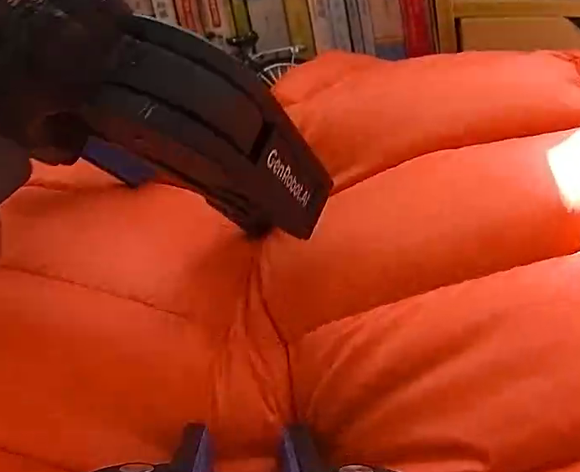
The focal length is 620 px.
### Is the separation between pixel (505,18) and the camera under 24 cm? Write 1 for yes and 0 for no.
0

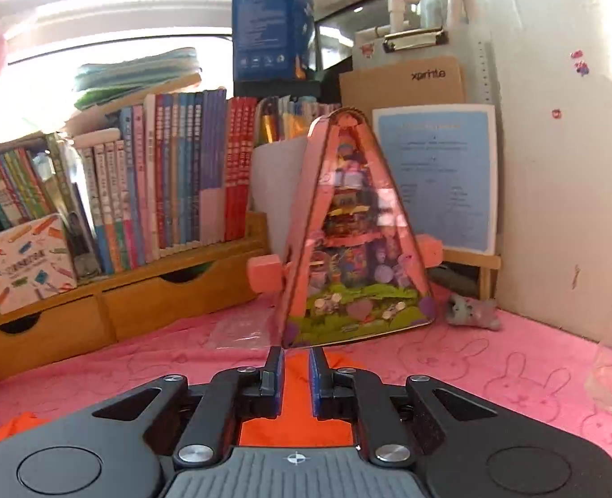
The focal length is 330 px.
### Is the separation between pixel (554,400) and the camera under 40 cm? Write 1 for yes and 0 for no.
1

